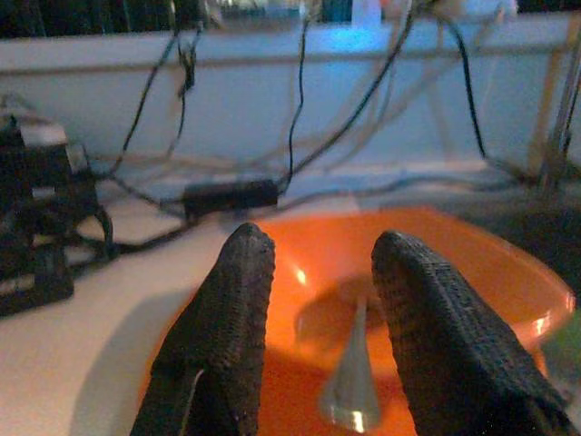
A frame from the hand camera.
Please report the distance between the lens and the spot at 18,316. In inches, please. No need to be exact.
12 in

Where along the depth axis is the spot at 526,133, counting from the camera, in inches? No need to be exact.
22 in

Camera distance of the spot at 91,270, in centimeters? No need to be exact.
38 cm

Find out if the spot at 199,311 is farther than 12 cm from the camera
no

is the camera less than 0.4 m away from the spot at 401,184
no

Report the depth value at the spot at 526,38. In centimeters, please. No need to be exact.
48 cm

